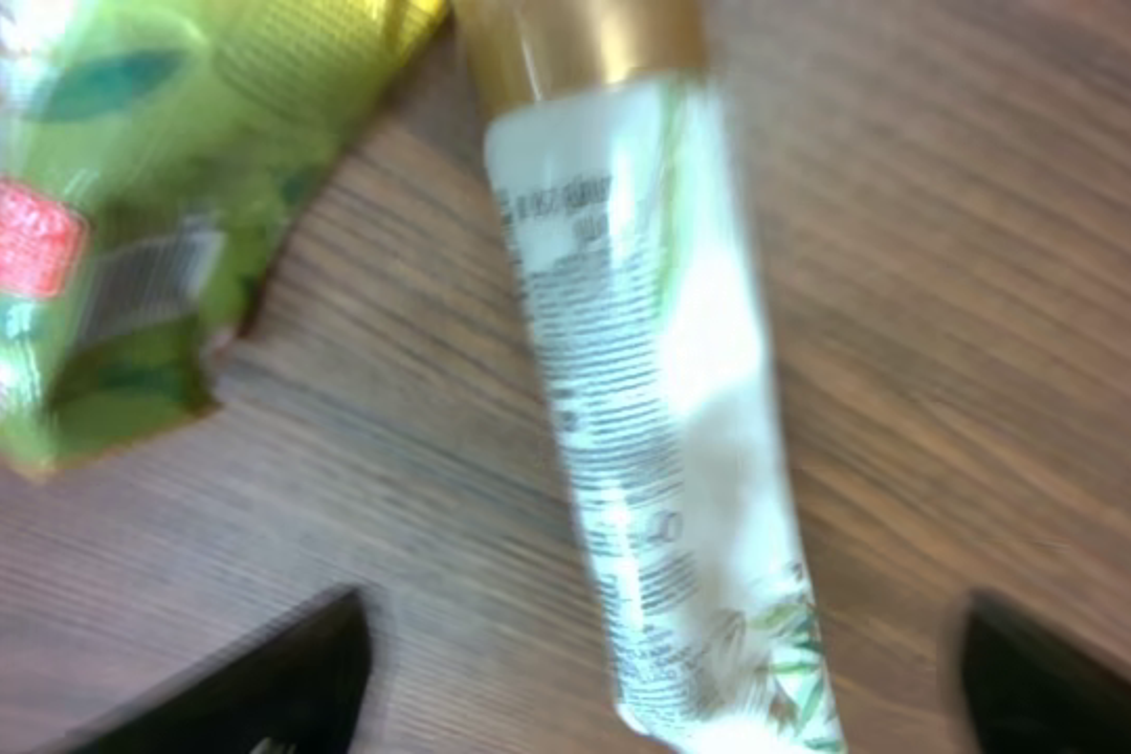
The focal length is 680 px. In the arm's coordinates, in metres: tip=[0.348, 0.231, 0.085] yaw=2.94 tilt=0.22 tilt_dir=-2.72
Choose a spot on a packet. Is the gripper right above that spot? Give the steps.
Packet: at (187, 105)
Spot straight below the gripper: (627, 501)
Offset right in the picture ≈ -0.067 m
Offset up in the picture ≈ 0.070 m
Picture right, in the arm's axes = (cos(yaw), sin(yaw)) = (cos(2.94), sin(2.94)) = (-0.980, 0.200)
Picture up, in the arm's axes = (-sin(yaw), cos(yaw)) = (-0.200, -0.980)
Move = offset right × picture right + offset up × picture up = -0.067 × (-0.980, 0.200) + 0.070 × (-0.200, -0.980) = (0.052, -0.082) m
Goal = tip + move = (0.348, 0.231) + (0.052, -0.082) = (0.400, 0.149) m
Length of the move = √(0.052² + (-0.082)²) = 0.097 m
Lined up (within 0.02 m)? 0.097 ≥ 0.02, so no
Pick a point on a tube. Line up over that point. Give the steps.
Tube: at (610, 170)
Spot straight below the gripper: (627, 501)
Offset right in the picture ≈ -0.001 m
Offset up in the picture ≈ 0.060 m
Picture right, in the arm's axes = (cos(yaw), sin(yaw)) = (cos(2.94), sin(2.94)) = (-0.980, 0.200)
Picture up, in the arm's axes = (-sin(yaw), cos(yaw)) = (-0.200, -0.980)
Move = offset right × picture right + offset up × picture up = -0.001 × (-0.980, 0.200) + 0.060 × (-0.200, -0.980) = (-0.011, -0.059) m
Goal = tip + move = (0.348, 0.231) + (-0.011, -0.059) = (0.337, 0.172) m
Length of the move = √((-0.011)² + (-0.059)²) = 0.060 m
Already lined up (within 0.02 m)? 0.060 ≥ 0.02, so no
